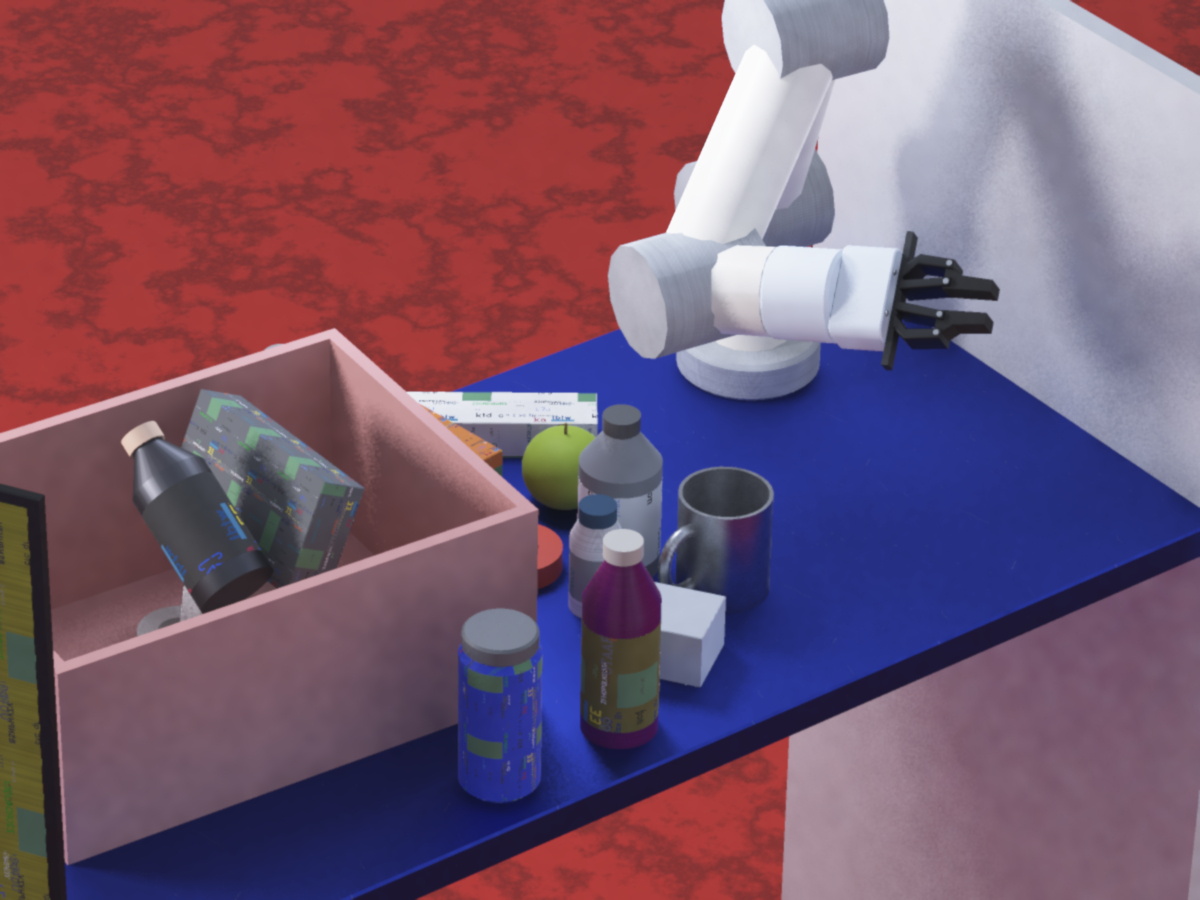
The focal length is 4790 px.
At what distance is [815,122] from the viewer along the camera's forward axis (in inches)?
151.75

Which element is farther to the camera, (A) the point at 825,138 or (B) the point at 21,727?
(A) the point at 825,138

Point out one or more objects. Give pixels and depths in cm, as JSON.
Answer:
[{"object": "mug", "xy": [722, 537], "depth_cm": 370.0}, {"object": "jar", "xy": [499, 705], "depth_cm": 347.6}]

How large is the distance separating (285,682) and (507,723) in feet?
0.542

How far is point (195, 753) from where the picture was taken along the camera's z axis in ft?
11.410

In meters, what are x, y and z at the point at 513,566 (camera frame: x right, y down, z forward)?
(-0.064, 0.087, 3.567)

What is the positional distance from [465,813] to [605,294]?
2.100 meters

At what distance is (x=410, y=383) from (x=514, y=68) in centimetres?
75.3

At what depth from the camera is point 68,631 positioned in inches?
145.66

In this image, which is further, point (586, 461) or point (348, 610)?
point (586, 461)

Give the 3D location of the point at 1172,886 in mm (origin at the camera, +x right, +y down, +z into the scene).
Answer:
(488, 372, 4076)

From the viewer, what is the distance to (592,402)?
3.930 meters

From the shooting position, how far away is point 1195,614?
12.887 feet

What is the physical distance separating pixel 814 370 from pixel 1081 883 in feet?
1.748

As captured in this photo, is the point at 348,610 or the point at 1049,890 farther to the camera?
the point at 1049,890

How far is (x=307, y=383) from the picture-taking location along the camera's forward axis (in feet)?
12.333

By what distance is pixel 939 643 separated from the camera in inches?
146.25

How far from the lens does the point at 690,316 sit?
12.193 ft
